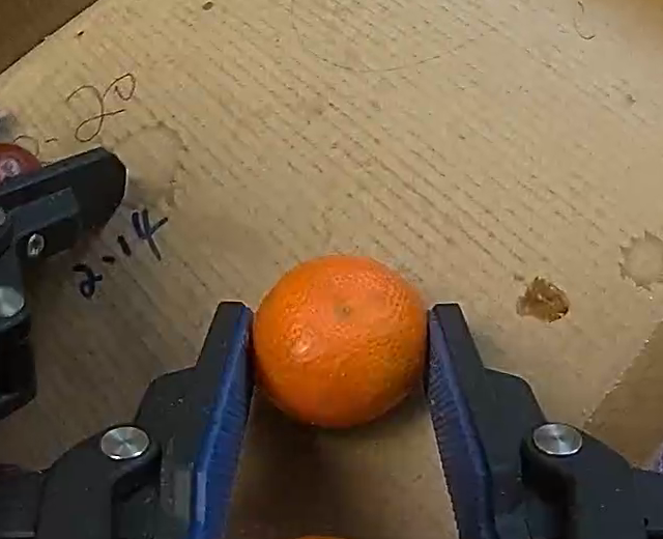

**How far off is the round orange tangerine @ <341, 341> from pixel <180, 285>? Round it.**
The distance is about 5 cm.

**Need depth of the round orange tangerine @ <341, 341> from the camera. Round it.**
About 11 cm.

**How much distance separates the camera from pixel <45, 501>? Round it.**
The depth is 7 cm.

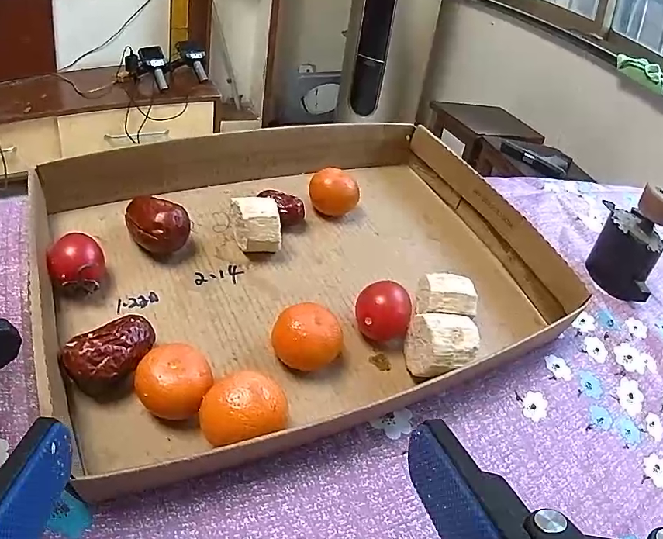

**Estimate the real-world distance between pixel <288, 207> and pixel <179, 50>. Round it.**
I'd say 171 cm.

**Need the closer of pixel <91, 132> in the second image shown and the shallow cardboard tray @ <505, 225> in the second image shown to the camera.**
Going with the shallow cardboard tray @ <505, 225> in the second image shown.

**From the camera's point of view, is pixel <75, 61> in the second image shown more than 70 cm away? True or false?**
true

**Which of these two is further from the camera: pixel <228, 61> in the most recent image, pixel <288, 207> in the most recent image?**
Pixel <228, 61> in the most recent image is farther.

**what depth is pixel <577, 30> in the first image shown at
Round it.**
Around 16 cm.

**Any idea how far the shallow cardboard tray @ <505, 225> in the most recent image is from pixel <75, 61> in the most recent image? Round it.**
About 200 cm.

